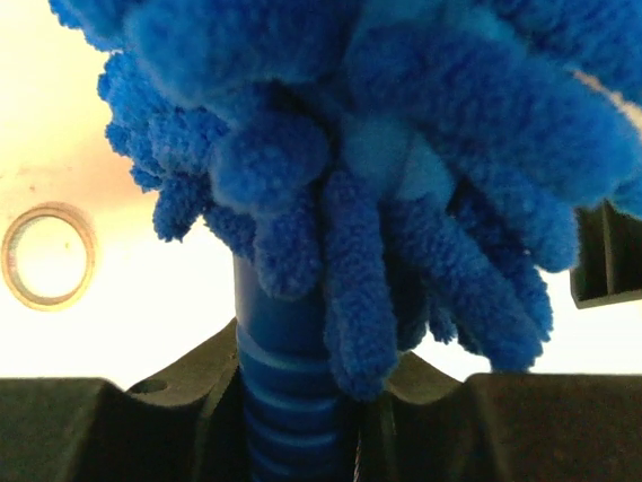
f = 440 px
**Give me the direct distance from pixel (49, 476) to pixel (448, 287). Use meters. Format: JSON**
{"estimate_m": 0.052}

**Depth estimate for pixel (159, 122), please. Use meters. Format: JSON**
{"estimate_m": 0.061}

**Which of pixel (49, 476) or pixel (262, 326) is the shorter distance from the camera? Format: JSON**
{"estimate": "pixel (49, 476)"}

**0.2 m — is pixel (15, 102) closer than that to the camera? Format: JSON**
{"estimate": false}

